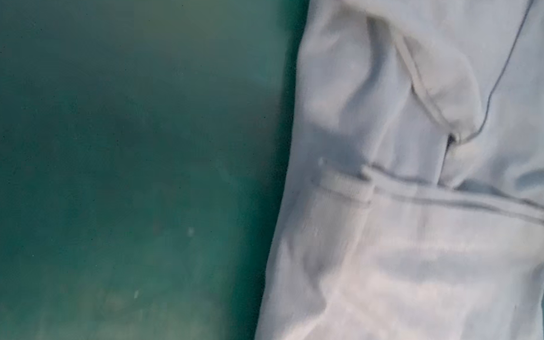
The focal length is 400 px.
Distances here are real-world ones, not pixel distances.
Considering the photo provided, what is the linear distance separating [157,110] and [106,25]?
36mm

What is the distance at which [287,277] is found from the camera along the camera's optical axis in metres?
0.17

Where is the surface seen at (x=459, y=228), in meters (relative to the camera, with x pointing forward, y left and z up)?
(0.226, -0.110, -0.033)

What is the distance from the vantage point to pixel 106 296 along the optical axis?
0.16m

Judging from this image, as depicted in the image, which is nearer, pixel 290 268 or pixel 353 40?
pixel 290 268

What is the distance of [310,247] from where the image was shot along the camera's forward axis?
6.85 inches

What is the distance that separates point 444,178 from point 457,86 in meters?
0.05

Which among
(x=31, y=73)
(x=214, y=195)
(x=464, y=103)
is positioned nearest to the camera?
(x=31, y=73)

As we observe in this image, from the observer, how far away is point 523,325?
25.4 centimetres

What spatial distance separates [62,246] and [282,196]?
0.10 m

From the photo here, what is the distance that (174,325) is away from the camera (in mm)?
171

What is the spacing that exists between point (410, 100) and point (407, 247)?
76mm

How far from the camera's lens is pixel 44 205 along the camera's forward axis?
153 mm

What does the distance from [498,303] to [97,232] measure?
0.24m

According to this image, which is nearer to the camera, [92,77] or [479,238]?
[92,77]

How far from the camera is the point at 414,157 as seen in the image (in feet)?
0.73

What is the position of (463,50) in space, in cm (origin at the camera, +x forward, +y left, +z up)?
(25.5, -12.0, 6.8)

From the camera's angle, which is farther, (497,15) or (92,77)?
(497,15)

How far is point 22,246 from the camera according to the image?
149 millimetres

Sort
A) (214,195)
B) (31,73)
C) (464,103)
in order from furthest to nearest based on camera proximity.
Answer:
1. (464,103)
2. (214,195)
3. (31,73)

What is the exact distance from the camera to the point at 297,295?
170mm

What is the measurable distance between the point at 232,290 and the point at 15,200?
0.10 m

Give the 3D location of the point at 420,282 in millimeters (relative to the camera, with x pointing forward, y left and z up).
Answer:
(213, -83, -59)
